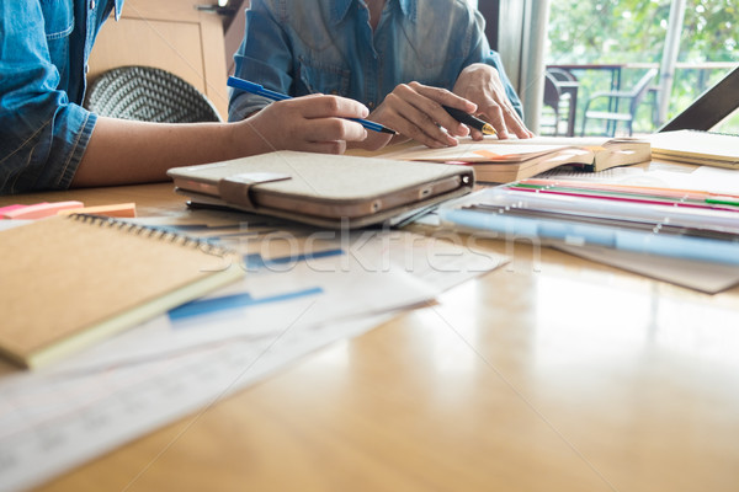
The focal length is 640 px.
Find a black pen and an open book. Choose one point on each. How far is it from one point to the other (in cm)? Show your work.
Black pen: pixel (471, 121), depth ~ 68.8 cm
Open book: pixel (530, 154), depth ~ 54.3 cm
Gap in the image plane ~ 6.3 cm
Depth gap = 68.8 - 54.3 = 14.5 cm
Distance = sqrt(gap in the image plane**2 + depth gap**2) = sqrt(6.3**2 + 14.5**2) = 15.8 cm
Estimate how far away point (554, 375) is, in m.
0.294
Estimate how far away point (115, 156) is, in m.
0.590
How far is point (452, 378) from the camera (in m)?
0.294
